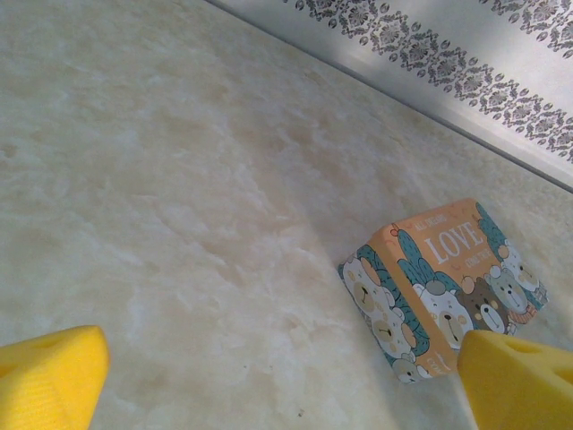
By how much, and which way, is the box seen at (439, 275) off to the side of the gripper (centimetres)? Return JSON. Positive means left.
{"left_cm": -13.2}
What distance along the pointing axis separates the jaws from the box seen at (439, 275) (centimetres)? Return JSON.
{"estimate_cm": 17.8}
